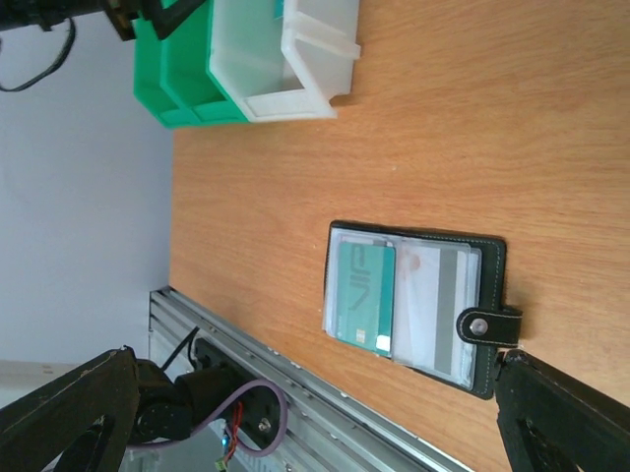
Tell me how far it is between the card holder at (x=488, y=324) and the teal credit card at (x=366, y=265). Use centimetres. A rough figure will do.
roughly 11 cm
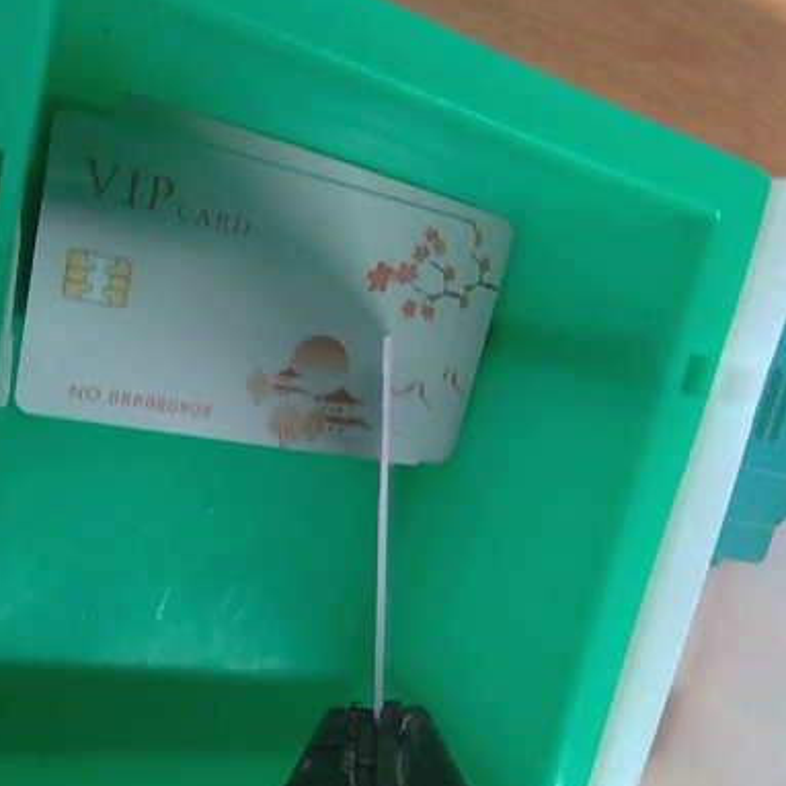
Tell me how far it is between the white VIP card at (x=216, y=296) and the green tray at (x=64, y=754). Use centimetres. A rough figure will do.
roughly 11 cm
